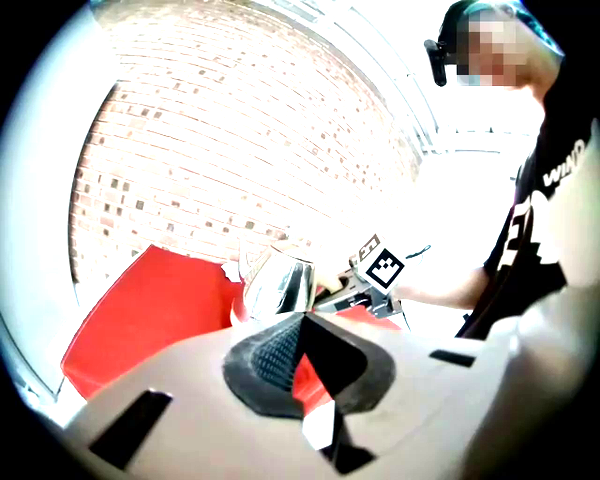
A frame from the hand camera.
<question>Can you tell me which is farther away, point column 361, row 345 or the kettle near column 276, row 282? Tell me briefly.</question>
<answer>Looks like the kettle near column 276, row 282.</answer>
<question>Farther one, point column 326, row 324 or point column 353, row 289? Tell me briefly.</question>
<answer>The more distant is point column 353, row 289.</answer>
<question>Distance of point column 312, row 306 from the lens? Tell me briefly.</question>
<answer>Maybe 27.5cm.</answer>
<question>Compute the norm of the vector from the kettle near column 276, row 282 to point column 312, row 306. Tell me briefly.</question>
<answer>Close to 10.2cm.</answer>
